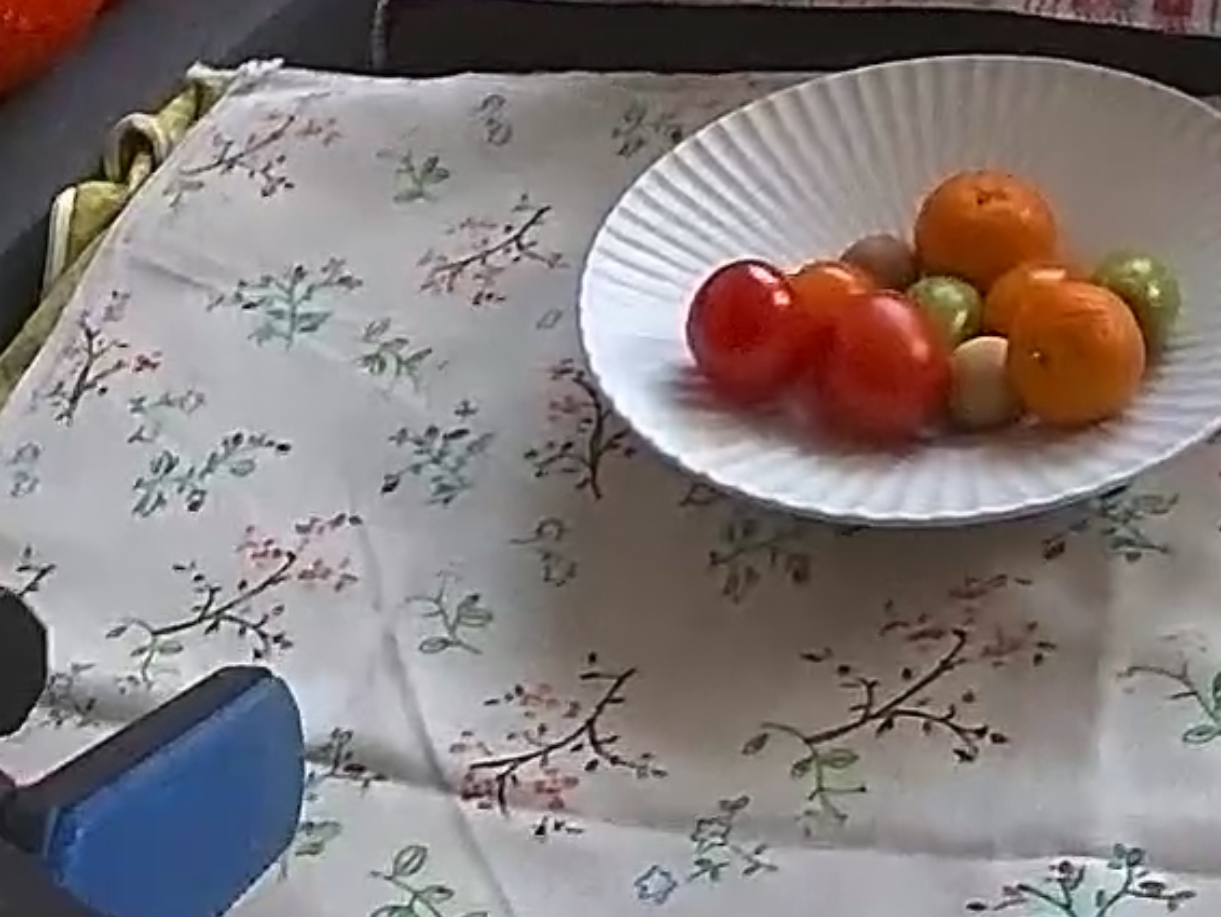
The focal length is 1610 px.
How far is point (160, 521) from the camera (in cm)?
47.4
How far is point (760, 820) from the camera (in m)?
0.366
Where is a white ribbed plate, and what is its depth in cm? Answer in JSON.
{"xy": [814, 167], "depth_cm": 52.4}
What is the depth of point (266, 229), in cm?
57.6
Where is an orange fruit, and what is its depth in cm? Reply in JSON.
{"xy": [1077, 350], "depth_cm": 42.1}
